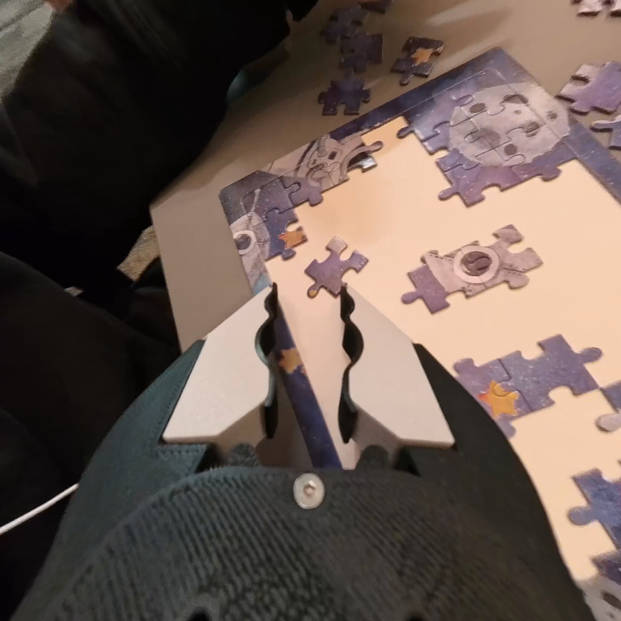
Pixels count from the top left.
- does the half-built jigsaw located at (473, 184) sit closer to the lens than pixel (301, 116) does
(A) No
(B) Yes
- B
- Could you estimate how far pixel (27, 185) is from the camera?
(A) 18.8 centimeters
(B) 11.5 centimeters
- A
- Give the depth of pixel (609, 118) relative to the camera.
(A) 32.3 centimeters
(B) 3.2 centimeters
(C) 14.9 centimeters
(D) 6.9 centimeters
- C
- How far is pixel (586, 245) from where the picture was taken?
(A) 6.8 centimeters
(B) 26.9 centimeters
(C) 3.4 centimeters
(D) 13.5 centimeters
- D
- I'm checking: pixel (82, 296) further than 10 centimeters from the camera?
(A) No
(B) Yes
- B
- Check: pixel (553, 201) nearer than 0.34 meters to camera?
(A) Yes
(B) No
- A
